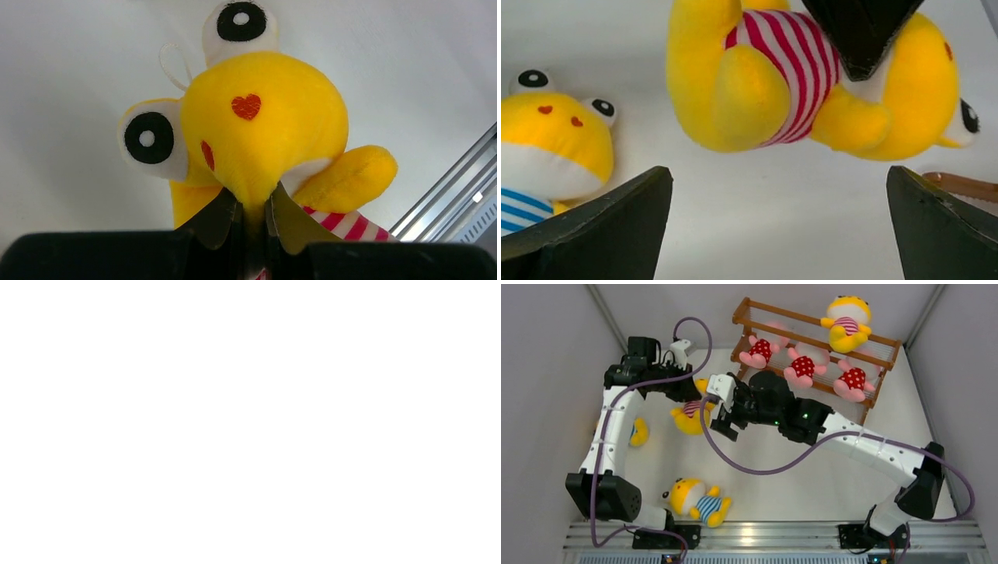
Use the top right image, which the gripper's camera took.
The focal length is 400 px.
- Is the pink-striped shirt @ (809,67) leftward or rightward of the gripper?
- Right.
- Tool tip moves 9 centimetres along its heading. Still short of the pink-striped shirt @ (809,67) afterwards? Answer yes or no.
- No.
